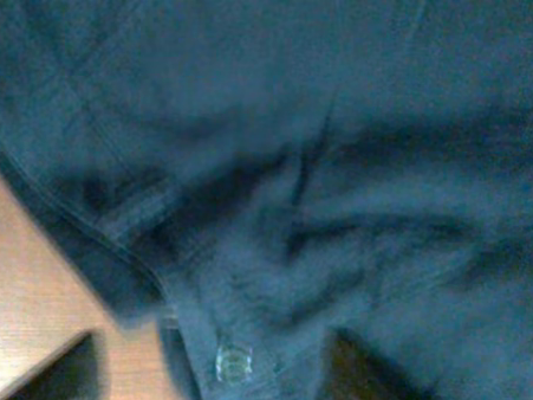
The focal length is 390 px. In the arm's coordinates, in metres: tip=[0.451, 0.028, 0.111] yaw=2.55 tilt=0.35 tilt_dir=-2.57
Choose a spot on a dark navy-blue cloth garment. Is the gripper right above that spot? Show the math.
Dark navy-blue cloth garment: pixel (296, 167)
Going straight down, the gripper lands at: (185, 245)
Gap right in the picture ≈ 0.064 m
Gap up in the picture ≈ 0.043 m
Picture right, in the arm's axes = (cos(yaw), sin(yaw)) = (cos(2.55), sin(2.55)) = (-0.830, 0.558)
Picture up, in the arm's axes = (-sin(yaw), cos(yaw)) = (-0.558, -0.830)
Move = gap right × picture right + gap up × picture up = 0.064 × (-0.830, 0.558) + 0.043 × (-0.558, -0.830) = (-0.077, 0.000) m
Target = tip + move = (0.451, 0.028) + (-0.077, 0.000) = (0.374, 0.028) m
Length of the move = √((-0.077)² + 0.000²) = 0.077 m
Lined up (within 0.02 m)? 0.077 ≥ 0.02, so no
